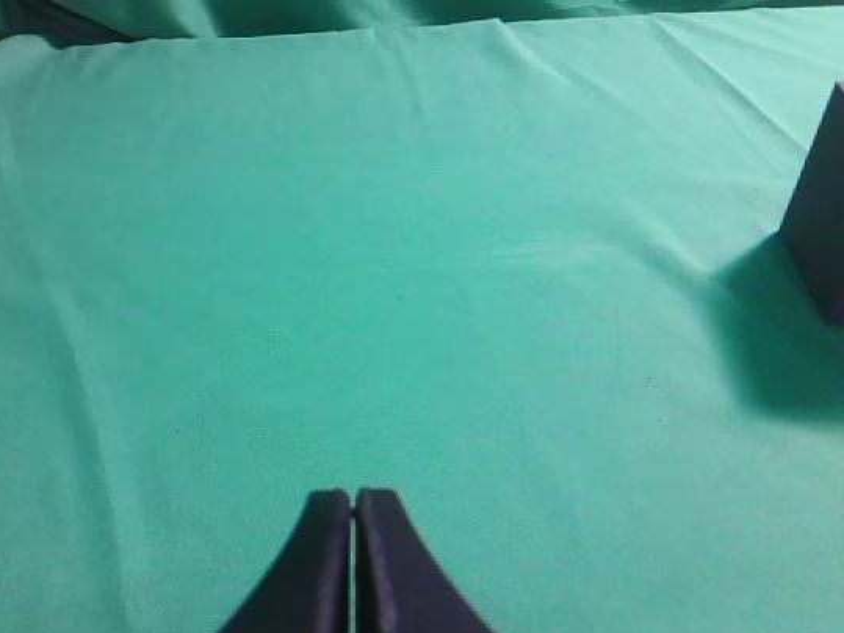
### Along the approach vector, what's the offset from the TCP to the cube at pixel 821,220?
Close to 25.0 cm.

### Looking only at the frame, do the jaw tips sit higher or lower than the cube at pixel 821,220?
The jaw tips are lower in the frame.

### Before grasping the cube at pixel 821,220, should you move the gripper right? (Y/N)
Y

